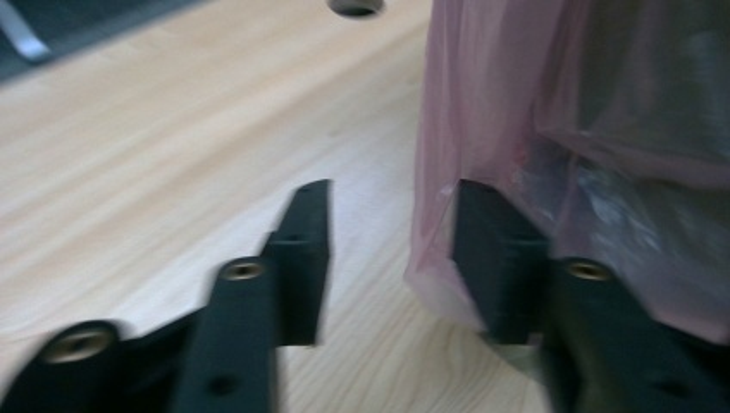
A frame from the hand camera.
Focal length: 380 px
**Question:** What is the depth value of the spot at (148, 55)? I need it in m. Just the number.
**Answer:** 0.273

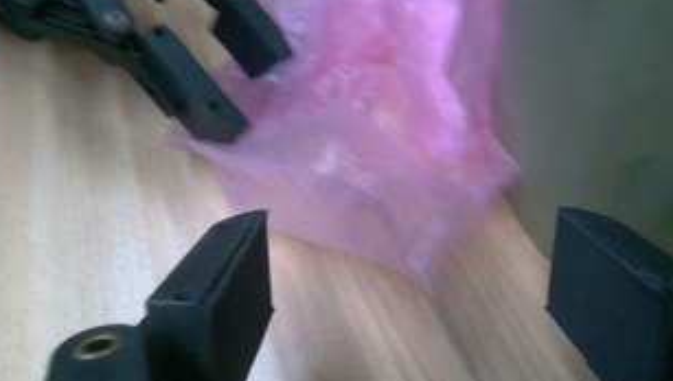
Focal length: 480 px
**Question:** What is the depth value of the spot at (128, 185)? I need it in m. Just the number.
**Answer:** 0.169

